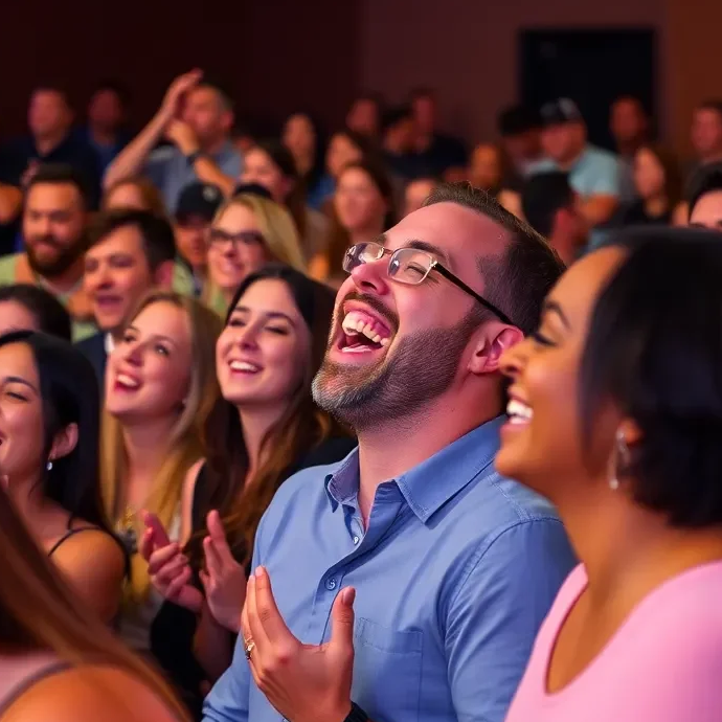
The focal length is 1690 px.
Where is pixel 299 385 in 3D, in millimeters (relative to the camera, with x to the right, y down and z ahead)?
(-125, 50, 3442)

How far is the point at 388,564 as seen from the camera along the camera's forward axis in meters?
2.04

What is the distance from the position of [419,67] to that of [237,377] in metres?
8.96

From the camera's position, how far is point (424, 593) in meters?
1.95

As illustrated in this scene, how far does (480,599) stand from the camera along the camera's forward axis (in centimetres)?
190

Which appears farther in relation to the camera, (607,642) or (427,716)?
(427,716)

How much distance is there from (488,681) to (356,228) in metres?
4.79

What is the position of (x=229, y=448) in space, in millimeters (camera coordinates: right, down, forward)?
(-279, 186, 3593)

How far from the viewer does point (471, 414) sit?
7.14 feet

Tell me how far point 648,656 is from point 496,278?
98cm

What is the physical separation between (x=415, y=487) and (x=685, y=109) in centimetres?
829

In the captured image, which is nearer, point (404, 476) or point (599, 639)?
point (599, 639)

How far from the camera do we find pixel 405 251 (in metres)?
2.20

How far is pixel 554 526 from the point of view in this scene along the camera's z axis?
198cm

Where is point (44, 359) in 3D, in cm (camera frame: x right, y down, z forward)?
(-60, 0, 321)

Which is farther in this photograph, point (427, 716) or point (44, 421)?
point (44, 421)

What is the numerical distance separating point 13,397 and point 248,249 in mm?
1823

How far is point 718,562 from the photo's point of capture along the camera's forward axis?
133 cm

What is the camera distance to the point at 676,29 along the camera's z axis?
32.1 ft

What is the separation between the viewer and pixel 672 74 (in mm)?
9993

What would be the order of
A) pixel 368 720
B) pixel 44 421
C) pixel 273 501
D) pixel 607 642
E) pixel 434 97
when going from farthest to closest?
pixel 434 97
pixel 44 421
pixel 273 501
pixel 368 720
pixel 607 642

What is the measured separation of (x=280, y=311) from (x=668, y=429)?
2.17 m

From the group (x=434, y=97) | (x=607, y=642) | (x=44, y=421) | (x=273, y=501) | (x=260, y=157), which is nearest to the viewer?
(x=607, y=642)
